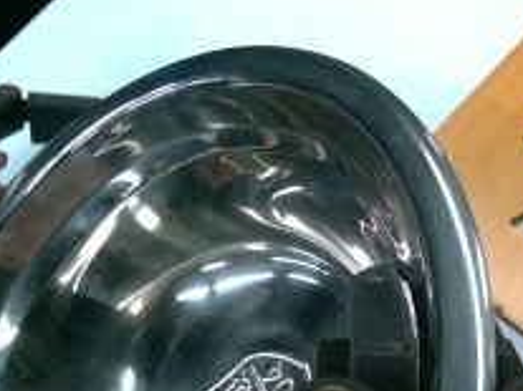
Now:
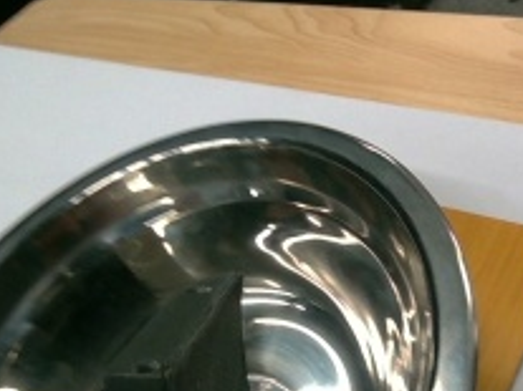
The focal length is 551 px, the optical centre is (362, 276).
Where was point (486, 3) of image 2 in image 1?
out of view
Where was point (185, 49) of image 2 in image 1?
out of view
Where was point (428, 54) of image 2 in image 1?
out of view
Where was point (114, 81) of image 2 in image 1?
out of view
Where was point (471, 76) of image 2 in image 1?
out of view
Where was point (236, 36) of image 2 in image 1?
out of view
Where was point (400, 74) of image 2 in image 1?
out of view
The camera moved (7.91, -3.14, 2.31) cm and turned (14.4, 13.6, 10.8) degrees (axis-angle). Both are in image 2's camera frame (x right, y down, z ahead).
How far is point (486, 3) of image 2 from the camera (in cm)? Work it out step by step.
Same point in image 1: out of view, so can't triangulate
Estimated depth: about 143.1 cm
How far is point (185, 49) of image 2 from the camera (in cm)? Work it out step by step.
Same point in image 1: out of view, so can't triangulate
Estimated depth: about 33.6 cm
